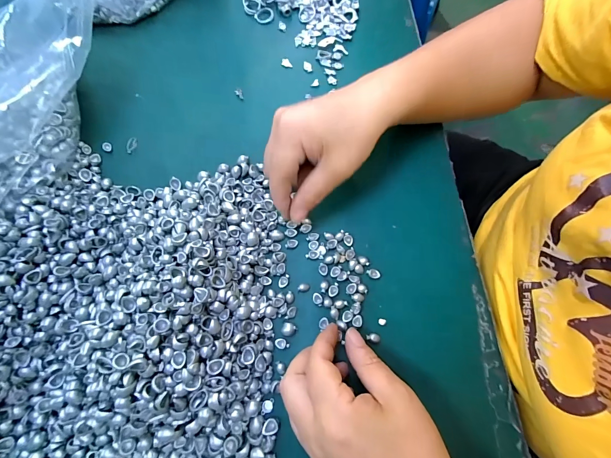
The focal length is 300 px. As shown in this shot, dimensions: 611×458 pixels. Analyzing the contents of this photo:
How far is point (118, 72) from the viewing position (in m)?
0.342

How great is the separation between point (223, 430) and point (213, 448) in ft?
0.051

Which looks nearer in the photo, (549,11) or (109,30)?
(549,11)

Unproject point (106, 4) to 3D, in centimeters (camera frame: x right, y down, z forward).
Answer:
(-23.0, -26.0, 35.2)

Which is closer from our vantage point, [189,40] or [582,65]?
[582,65]

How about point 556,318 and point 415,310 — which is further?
point 415,310

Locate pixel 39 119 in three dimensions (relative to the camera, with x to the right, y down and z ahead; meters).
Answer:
(-0.238, -0.098, 0.272)

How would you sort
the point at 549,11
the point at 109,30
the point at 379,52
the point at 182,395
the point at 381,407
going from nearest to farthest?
the point at 381,407 → the point at 182,395 → the point at 549,11 → the point at 379,52 → the point at 109,30

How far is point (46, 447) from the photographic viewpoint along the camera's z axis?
0.227 meters

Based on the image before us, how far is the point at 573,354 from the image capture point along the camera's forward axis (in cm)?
17.1

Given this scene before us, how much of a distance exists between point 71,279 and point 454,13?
172.0 cm

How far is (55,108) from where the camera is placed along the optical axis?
0.279 meters

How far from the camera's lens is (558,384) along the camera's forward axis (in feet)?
0.574

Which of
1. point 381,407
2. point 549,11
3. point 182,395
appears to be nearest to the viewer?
point 381,407

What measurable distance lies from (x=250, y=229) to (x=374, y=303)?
0.402ft

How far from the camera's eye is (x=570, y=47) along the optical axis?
220mm

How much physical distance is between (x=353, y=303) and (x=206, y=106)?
0.254m

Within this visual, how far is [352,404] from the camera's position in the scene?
180mm

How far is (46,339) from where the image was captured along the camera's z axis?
233mm

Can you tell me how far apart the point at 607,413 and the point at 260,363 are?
204 mm

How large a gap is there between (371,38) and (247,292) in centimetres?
29.5

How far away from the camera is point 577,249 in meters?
0.180

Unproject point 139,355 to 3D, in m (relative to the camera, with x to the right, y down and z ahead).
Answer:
(-0.116, 0.088, 0.213)
